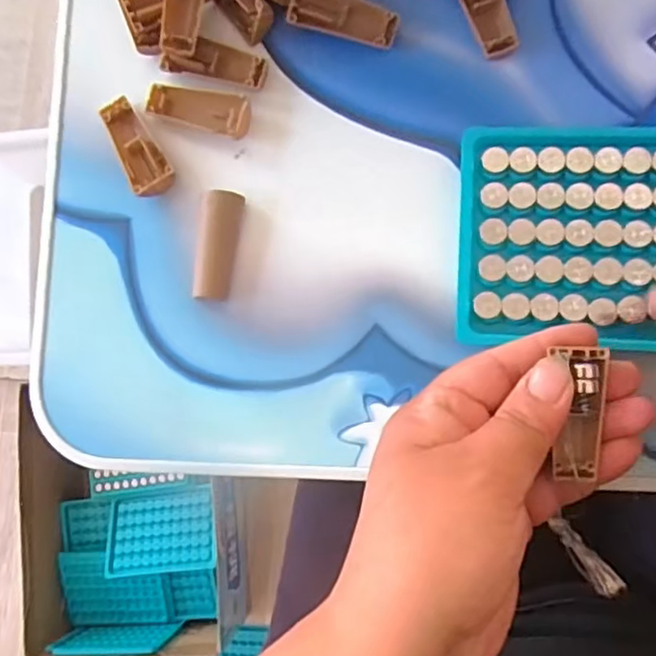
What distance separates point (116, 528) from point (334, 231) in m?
0.586

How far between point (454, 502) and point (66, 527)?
2.300 ft

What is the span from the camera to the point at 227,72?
29.5cm

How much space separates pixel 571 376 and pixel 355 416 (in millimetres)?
94

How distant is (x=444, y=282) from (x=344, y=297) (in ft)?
0.148

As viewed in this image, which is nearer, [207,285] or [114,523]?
[207,285]

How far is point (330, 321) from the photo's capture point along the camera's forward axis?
0.281m

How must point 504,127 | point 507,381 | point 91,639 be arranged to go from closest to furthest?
1. point 507,381
2. point 504,127
3. point 91,639

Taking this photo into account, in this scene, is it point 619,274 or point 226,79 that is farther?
point 226,79

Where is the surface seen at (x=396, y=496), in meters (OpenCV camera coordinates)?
(0.023, 0.056, 0.205)

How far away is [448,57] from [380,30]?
0.034 metres

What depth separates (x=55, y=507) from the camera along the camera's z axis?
74.5cm

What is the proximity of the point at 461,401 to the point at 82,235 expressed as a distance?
195 millimetres

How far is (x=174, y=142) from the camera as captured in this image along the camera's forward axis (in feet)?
0.978

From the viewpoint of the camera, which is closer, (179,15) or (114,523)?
(179,15)

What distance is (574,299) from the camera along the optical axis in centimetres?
25.3

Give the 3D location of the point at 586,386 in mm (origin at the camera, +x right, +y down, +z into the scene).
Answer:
(95, 22, 228)

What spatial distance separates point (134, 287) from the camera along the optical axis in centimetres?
29.4

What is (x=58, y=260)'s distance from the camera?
0.298 m

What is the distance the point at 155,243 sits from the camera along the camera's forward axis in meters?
0.296

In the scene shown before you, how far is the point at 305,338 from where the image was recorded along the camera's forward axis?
0.283m

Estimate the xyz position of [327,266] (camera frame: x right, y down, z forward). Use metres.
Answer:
(0.000, -0.028, 0.284)

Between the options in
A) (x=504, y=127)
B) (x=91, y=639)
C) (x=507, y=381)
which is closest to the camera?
(x=507, y=381)
